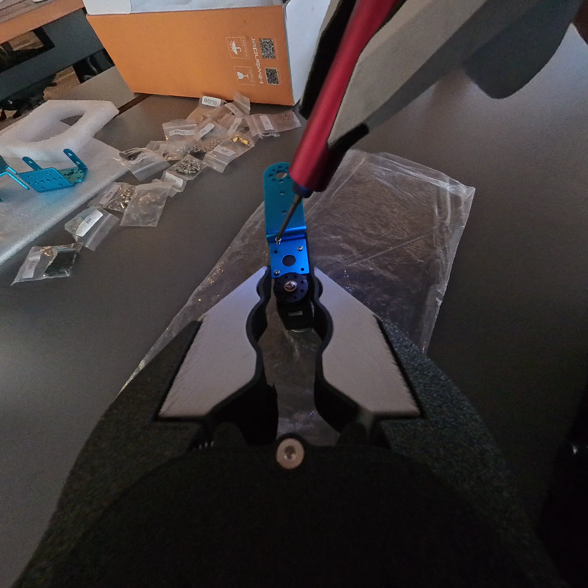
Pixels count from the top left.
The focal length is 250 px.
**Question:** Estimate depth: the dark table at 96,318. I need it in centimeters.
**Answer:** 20.4 centimeters

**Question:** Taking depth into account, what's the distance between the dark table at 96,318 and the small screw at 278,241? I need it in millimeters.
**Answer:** 172 millimeters

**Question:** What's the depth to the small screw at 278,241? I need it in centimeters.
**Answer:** 14.8 centimeters

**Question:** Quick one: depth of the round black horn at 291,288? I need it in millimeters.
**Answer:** 135 millimeters

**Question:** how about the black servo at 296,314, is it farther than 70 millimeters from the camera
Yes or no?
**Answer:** yes

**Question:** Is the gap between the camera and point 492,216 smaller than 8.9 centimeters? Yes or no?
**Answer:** no

